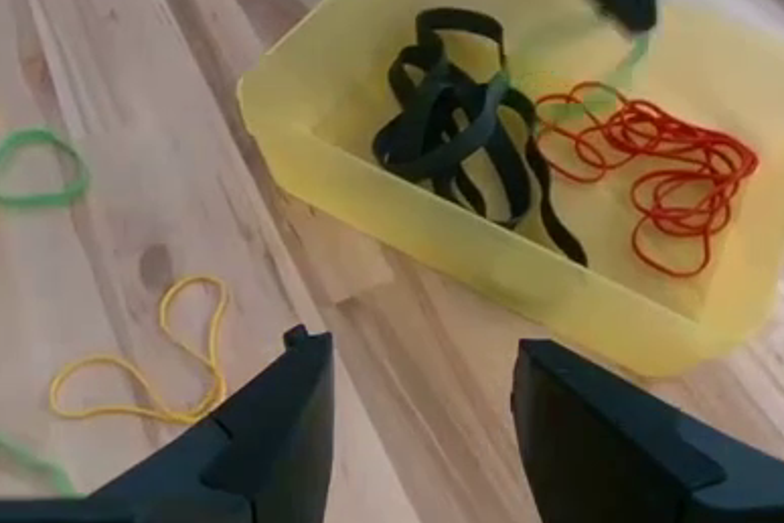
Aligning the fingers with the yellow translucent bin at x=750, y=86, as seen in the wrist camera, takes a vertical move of 0.6 cm up.
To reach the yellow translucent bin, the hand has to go right.
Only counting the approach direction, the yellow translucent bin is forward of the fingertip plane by 29.4 cm.
